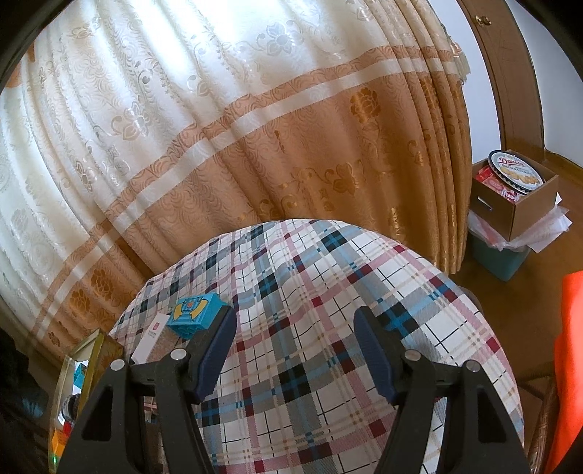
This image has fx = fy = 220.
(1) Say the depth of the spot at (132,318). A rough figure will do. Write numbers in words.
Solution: Thirty-two centimetres
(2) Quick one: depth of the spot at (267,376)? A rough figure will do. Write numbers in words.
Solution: Fifteen centimetres
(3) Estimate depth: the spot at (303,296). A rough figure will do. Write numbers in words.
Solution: Nineteen centimetres
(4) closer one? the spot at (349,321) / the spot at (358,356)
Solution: The spot at (358,356)
